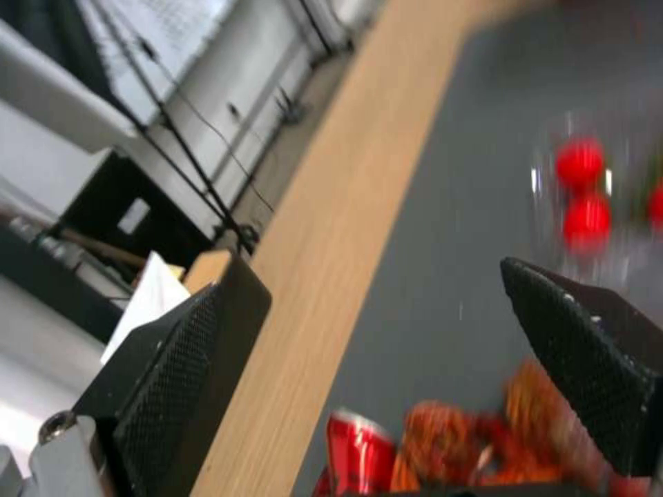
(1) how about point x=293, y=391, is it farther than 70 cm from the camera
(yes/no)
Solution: no
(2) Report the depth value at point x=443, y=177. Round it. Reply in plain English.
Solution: 38 cm, roughly.
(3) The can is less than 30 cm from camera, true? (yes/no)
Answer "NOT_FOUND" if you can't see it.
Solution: yes
